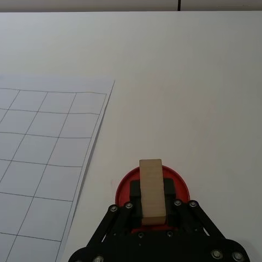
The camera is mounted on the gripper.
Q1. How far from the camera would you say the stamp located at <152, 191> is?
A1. 15.9 cm

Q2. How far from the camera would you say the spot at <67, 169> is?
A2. 21.7 cm

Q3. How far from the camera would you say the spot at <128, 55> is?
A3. 29.5 cm

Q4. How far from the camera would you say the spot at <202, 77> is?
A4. 26.1 cm

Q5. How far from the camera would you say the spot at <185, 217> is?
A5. 14.1 cm

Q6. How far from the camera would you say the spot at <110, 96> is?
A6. 26.2 cm

